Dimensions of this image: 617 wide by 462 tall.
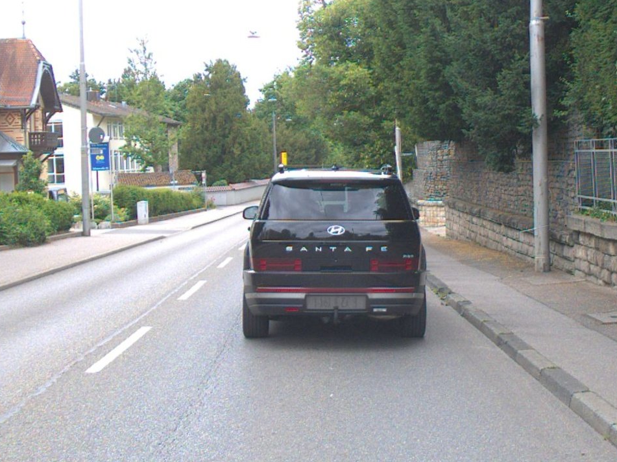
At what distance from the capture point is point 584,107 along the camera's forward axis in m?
15.2

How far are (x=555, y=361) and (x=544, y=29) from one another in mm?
8566

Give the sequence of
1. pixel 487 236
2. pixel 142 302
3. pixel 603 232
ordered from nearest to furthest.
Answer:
pixel 603 232, pixel 142 302, pixel 487 236

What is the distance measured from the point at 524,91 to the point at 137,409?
35.0 ft

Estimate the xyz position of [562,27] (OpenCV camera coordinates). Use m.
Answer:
(4.29, -3.27, 17.43)

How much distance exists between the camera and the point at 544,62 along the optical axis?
16302 millimetres

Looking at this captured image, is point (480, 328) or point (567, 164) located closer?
point (480, 328)

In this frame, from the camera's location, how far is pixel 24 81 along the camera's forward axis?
64.8 meters

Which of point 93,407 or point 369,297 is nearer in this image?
point 93,407

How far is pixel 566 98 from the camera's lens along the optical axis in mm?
16964

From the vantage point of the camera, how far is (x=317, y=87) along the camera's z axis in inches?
2007

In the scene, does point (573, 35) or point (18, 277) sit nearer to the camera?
point (573, 35)

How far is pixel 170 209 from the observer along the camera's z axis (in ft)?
207

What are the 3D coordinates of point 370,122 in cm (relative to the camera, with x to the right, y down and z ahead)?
(300, -502, 5059)

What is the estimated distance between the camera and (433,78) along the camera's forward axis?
21.5 meters

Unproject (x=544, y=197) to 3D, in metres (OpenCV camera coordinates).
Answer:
(3.72, -0.51, 16.46)

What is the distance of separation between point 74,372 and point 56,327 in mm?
3696

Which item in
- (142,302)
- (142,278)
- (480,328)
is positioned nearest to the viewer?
(480,328)

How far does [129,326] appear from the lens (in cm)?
1224

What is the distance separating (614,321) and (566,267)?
548 centimetres

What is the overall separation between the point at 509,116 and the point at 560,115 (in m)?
1.89

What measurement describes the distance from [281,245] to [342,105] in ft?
145

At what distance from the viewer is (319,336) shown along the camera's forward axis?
1017 centimetres
